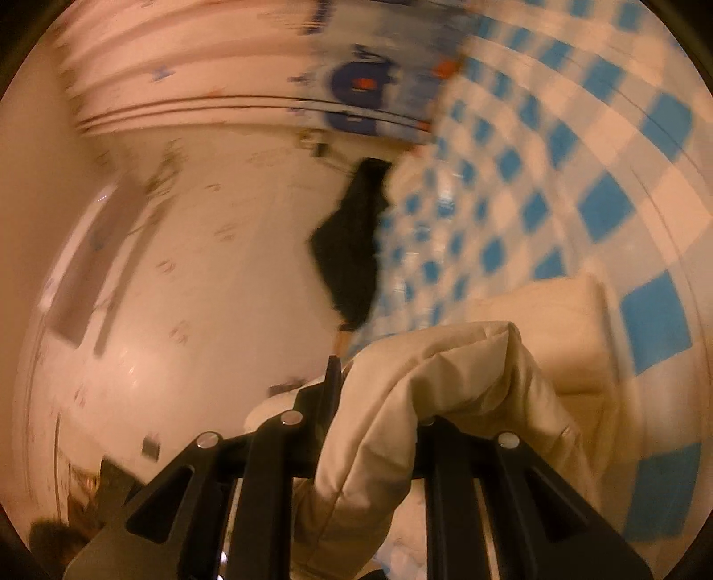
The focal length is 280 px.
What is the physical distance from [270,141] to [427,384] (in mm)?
1386

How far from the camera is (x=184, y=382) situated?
2.958ft

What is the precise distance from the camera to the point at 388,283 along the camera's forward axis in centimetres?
81.4

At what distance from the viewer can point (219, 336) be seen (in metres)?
0.995

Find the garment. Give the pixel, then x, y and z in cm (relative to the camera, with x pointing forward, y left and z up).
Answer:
(575, 339), at (13.9, -14.5, -2.7)

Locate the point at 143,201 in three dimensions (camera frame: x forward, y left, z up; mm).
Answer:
(1156, 1237, 565)

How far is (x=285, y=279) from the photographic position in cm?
112.0

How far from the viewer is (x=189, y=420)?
851mm

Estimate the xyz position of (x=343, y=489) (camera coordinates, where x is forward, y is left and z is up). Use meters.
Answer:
(0.059, 0.004, -0.050)

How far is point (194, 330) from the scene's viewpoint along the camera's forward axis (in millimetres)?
988

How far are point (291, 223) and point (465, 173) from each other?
88.3 centimetres

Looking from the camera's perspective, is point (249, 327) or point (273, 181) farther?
point (273, 181)

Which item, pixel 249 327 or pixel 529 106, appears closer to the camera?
pixel 529 106

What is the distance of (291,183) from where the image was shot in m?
1.266

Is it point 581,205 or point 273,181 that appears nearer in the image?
point 581,205

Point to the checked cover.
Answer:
(601, 196)

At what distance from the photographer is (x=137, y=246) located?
1079 millimetres

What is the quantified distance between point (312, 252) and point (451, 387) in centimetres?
103.3

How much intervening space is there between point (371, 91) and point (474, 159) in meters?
0.501
